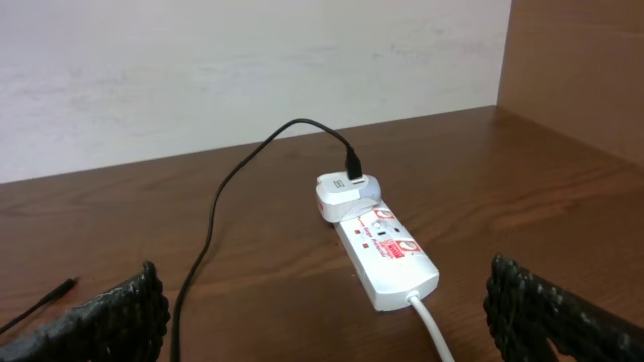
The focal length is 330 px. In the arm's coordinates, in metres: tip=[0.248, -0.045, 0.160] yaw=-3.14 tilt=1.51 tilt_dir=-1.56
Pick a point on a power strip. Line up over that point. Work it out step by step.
Power strip: pixel (387, 255)
Where the gripper would land: below the image
Error right in the image ≈ 0.050 m
Error up in the image ≈ 0.166 m
Image right, in the arm's axes = (cos(yaw), sin(yaw)) = (cos(-3.14), sin(-3.14)) = (-1.000, -0.002)
Image up, in the arm's axes = (-sin(yaw), cos(yaw)) = (0.002, -1.000)
Move = error right × image right + error up × image up = 0.050 × (-1.000, -0.002) + 0.166 × (0.002, -1.000) = (-0.050, -0.166) m
New position = tip + move = (0.248, -0.045) + (-0.050, -0.166) = (0.198, -0.211) m
Distance to move = √((-0.050)² + (-0.166)²) = 0.173 m
Lined up before the move (within 0.02 m)? 0.173 ≥ 0.02, so no
